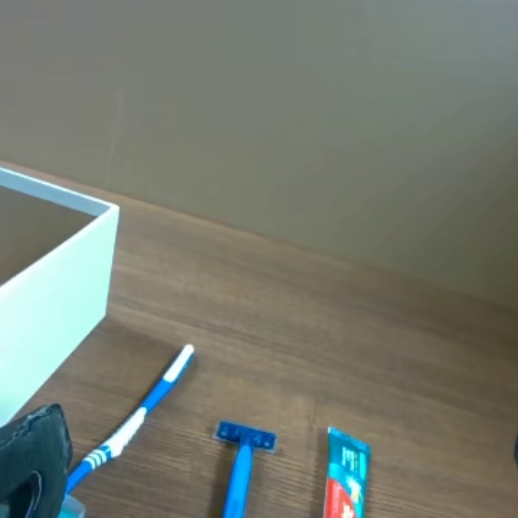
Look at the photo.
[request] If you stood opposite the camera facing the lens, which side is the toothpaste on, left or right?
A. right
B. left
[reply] B.
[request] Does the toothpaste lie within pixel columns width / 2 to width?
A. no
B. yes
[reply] B.
